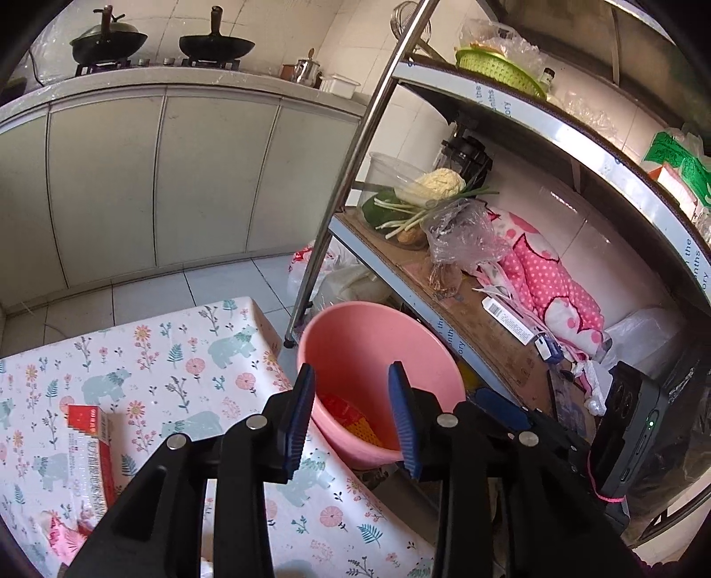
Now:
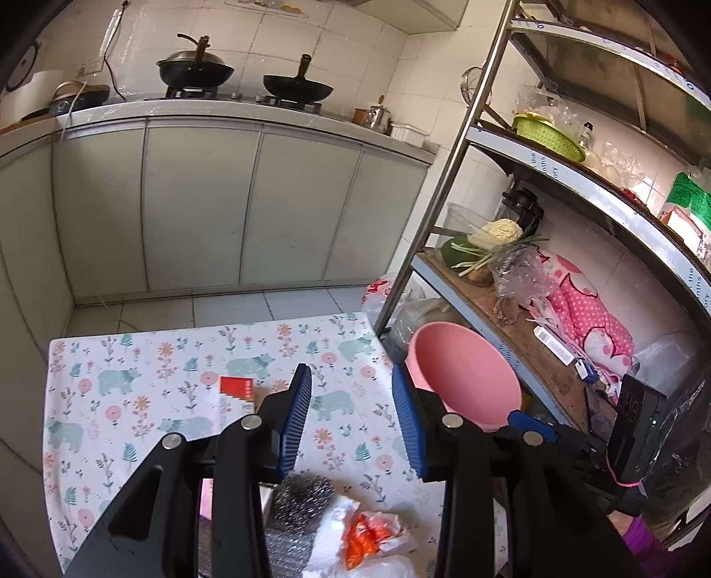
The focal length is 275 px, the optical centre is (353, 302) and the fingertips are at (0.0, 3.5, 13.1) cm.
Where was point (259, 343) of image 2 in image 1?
[115, 353]
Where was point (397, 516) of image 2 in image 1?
out of view
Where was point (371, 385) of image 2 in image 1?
[248, 400]
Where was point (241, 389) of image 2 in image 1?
[86, 420]
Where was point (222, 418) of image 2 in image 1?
[71, 458]
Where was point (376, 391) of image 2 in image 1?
[254, 409]
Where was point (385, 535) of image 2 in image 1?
out of view
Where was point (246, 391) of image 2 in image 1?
[91, 423]
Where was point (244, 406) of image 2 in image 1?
[90, 443]
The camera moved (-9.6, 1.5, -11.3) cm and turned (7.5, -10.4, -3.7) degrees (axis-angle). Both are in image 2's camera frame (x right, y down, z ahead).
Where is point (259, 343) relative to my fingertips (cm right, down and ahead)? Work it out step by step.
Same point in image 1: (115, 353)
Lens distortion: too large to triangulate
Depth by eye ≈ 36.3 cm
Right of the camera ≈ -13.1 cm
Down from the camera ≈ 5.6 cm
From the fingertips = (right, down, depth) - fingertips = (-13.1, 5.6, 36.3) - (0.0, 3.5, 13.1) = (-13.1, 2.1, 23.2) cm
Between the fingers? no
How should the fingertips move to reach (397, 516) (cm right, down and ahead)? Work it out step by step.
Same point in image 1: out of view, so can't triangulate
Depth by eye ≈ 20.8 cm
Right of the camera ≈ 4.4 cm
Down from the camera ≈ 21.1 cm
From the fingertips = (right, down, depth) - fingertips = (4.4, 21.1, 20.8) - (0.0, 3.5, 13.1) = (4.4, 17.6, 7.7) cm
Between the fingers? no
